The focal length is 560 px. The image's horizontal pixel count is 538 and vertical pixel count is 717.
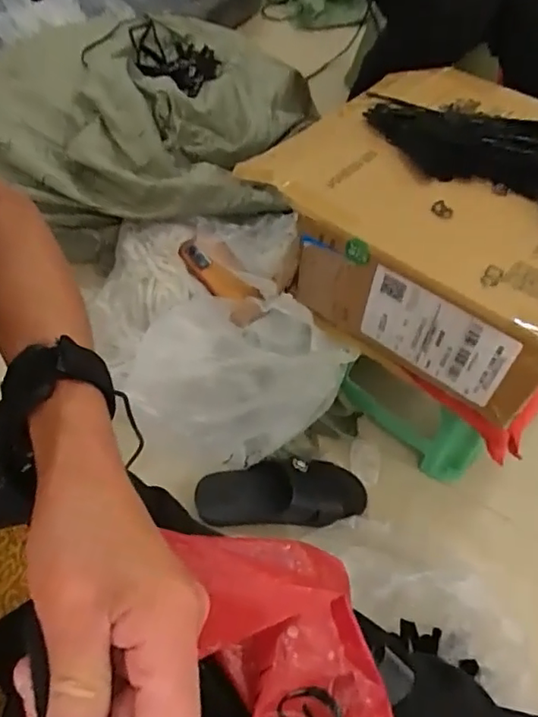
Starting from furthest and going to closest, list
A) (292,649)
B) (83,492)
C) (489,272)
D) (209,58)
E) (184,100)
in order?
(209,58) → (184,100) → (489,272) → (292,649) → (83,492)

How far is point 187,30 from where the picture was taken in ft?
3.66

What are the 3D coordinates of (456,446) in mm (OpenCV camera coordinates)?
(268, 126, 815)

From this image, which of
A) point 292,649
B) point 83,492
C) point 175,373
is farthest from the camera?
point 175,373

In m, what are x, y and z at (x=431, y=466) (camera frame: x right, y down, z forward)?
(0.233, 0.155, 0.817)

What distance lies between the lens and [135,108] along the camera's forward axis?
902mm

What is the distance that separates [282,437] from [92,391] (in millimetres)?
476

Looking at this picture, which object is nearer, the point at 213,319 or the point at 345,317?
the point at 345,317

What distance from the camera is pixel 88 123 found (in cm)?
89.0

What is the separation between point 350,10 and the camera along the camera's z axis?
1437 millimetres

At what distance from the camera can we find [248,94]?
98.5cm

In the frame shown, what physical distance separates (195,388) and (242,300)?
0.722 feet

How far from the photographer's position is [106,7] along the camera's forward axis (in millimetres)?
1192

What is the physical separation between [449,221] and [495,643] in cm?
45.8

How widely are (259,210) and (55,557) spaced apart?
2.612ft

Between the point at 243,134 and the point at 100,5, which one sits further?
the point at 100,5

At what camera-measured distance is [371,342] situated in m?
0.65

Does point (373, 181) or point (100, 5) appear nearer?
point (373, 181)

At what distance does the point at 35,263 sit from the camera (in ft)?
0.99

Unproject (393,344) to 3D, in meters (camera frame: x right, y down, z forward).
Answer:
(0.134, -0.015, 0.612)

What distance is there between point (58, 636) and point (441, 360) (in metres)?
0.47

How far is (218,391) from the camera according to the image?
671mm

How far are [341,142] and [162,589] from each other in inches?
22.27
